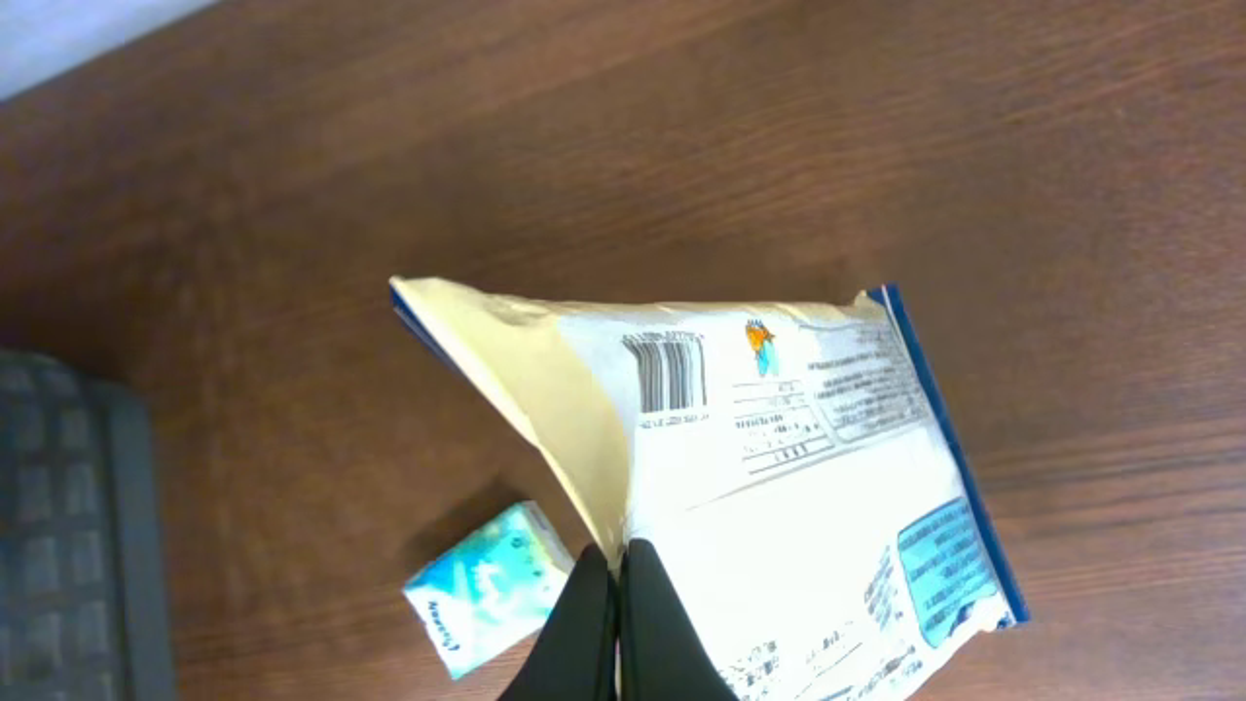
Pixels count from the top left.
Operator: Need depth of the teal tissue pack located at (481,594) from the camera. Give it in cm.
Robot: Around 29.2 cm.
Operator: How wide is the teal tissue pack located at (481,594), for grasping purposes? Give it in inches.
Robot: 2.1 in or so.
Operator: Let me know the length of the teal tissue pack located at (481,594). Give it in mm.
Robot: Approximately 74 mm.
